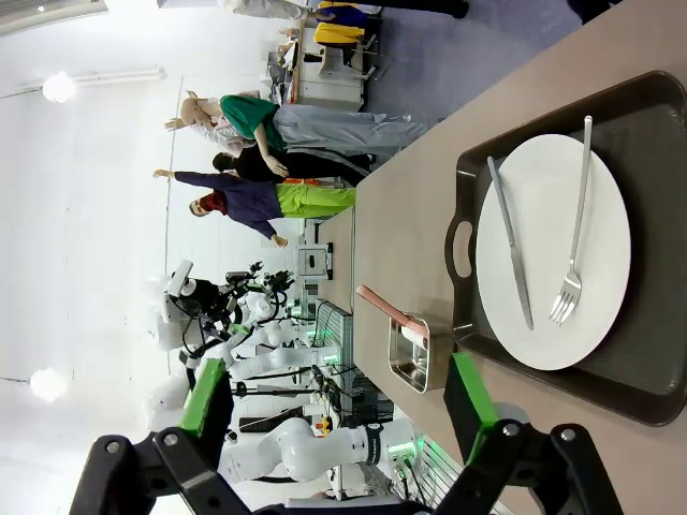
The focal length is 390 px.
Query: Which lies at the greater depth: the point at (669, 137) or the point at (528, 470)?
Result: The point at (669, 137) is the farther one.
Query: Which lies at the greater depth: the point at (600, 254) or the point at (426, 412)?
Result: The point at (426, 412) is the farther one.
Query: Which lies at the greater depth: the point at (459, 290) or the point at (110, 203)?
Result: The point at (110, 203) is the farther one.
